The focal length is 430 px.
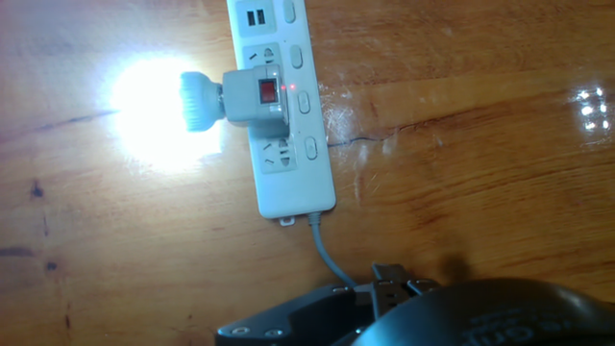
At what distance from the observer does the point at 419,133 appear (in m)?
0.423

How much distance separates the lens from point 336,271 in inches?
16.37

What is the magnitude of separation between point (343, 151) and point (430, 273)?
14.4 cm

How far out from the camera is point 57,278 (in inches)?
16.61

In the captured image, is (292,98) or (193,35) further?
(193,35)

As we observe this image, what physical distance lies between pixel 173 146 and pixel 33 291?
0.195 meters

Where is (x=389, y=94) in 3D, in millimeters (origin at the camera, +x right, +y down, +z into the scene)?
(74, -79, 426)

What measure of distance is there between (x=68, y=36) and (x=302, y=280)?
0.333 metres

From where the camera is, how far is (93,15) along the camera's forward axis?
433 mm

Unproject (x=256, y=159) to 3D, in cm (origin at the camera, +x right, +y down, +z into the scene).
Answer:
(-5.3, -1.4, 39.8)

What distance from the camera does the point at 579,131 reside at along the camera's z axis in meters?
0.421

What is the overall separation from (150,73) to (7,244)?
21.7 cm

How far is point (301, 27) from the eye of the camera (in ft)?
1.310

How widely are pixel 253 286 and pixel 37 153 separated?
0.815ft

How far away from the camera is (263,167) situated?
0.397 meters

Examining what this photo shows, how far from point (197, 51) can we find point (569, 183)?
1.256ft

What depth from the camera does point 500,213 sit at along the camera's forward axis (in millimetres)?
418

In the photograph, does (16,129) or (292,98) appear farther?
(16,129)

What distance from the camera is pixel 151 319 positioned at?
41.9cm

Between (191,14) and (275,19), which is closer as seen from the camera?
(275,19)

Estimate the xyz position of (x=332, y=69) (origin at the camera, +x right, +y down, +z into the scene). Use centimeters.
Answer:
(1.8, -10.3, 42.7)
